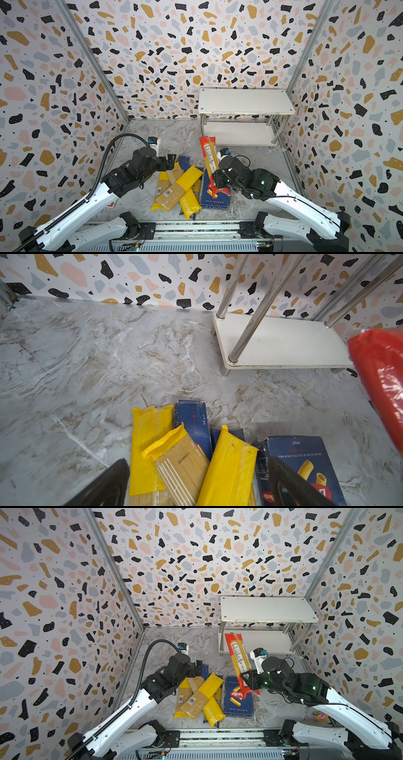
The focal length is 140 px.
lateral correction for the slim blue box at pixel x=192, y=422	left
